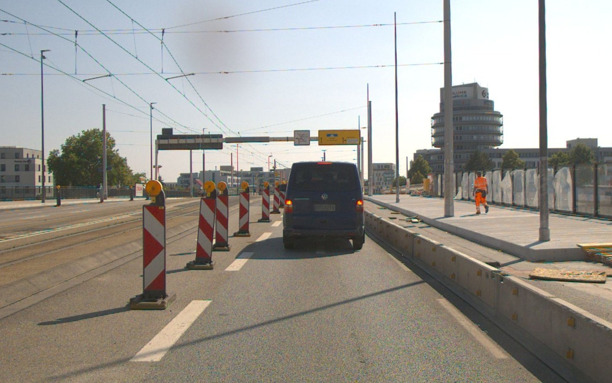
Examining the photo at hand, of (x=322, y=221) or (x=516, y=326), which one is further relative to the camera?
(x=322, y=221)

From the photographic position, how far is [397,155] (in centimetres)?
4486

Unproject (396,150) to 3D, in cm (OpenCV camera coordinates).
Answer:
(605, -259, 4494)

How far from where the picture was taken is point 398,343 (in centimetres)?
643

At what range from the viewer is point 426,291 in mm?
9617

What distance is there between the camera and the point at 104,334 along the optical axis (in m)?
6.84

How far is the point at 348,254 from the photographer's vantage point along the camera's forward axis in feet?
47.5

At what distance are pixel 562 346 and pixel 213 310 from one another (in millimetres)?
4207

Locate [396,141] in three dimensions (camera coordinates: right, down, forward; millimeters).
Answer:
(6052, -3164, 44900)

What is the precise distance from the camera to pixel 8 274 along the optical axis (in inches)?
408

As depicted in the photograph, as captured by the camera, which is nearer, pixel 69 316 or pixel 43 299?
pixel 69 316

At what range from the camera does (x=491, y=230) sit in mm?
19260

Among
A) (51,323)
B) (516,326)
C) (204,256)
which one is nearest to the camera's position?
(516,326)

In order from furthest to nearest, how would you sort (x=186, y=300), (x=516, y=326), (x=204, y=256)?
(x=204, y=256) → (x=186, y=300) → (x=516, y=326)

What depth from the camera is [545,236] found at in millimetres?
15704

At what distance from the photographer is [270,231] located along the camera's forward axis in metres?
21.2

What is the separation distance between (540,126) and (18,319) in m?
12.2

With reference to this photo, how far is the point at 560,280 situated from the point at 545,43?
6519 mm

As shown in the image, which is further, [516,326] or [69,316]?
[69,316]

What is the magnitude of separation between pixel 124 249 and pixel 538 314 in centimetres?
982

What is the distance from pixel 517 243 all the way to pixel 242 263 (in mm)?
6631

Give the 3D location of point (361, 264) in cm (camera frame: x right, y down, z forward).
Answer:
(107, 131, 1283)

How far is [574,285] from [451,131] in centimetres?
1656
